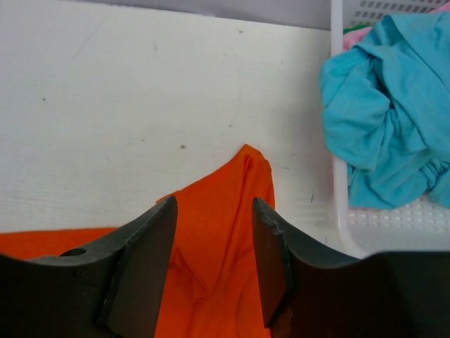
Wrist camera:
closer to the fingers: the basket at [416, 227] or the orange cloth at [211, 292]
The orange cloth.

